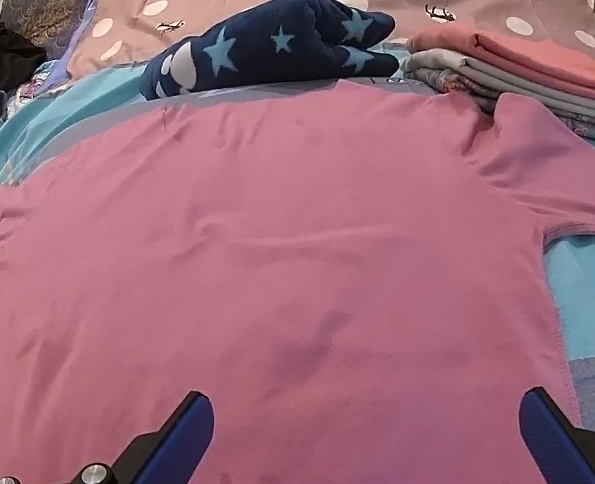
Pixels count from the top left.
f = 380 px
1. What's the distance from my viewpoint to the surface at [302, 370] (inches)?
approx. 6.0 in
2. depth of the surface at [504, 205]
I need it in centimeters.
approx. 20.9 cm
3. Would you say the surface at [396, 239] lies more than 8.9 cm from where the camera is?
yes
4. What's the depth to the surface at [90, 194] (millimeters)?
approx. 280 mm
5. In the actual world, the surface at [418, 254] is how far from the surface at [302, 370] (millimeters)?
approx. 87 mm
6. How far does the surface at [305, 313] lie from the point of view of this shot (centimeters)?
approx. 17.4 cm
